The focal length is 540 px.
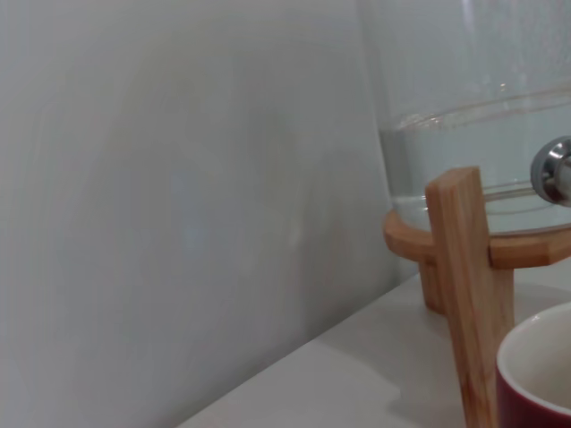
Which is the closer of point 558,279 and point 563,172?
point 563,172

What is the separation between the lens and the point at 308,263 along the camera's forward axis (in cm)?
44.6

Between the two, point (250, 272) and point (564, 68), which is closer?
point (564, 68)

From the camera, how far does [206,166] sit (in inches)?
14.82

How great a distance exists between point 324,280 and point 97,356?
0.195 m

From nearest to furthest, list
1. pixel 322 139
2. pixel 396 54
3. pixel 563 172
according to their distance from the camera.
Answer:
pixel 563 172 → pixel 396 54 → pixel 322 139

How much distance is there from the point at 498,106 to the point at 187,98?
192 mm

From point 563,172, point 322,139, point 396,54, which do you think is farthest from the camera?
point 322,139

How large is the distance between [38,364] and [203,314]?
11.1 cm

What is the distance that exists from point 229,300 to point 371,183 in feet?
0.570

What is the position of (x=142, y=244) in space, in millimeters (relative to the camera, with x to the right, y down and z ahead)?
(-92, 20, 351)

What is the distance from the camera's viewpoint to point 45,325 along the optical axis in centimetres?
31.6

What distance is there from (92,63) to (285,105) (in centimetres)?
14.9

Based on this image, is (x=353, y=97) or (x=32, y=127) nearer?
(x=32, y=127)

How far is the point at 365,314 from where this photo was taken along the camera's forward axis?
1.507ft

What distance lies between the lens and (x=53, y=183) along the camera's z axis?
12.28 inches

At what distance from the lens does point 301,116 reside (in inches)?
16.87

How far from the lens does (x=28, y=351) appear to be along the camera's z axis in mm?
311

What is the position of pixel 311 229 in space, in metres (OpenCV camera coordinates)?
(0.021, 0.013, 0.444)

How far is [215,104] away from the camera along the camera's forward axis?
1.236 feet

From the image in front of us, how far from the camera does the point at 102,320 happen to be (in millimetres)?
337

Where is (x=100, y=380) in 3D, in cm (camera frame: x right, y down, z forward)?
(-11.5, 10.4, 33.9)

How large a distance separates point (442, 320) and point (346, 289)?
0.086 m
